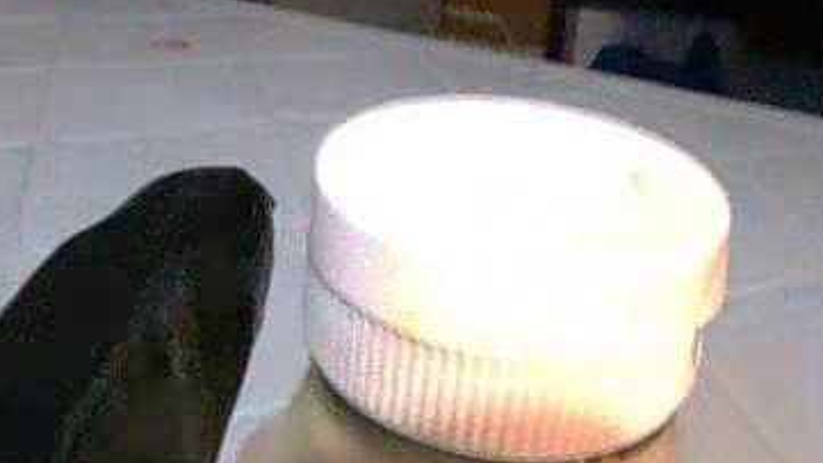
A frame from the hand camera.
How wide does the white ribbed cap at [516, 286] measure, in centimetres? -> I'd say 3.9 cm.
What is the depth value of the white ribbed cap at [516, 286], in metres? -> About 0.075 m.
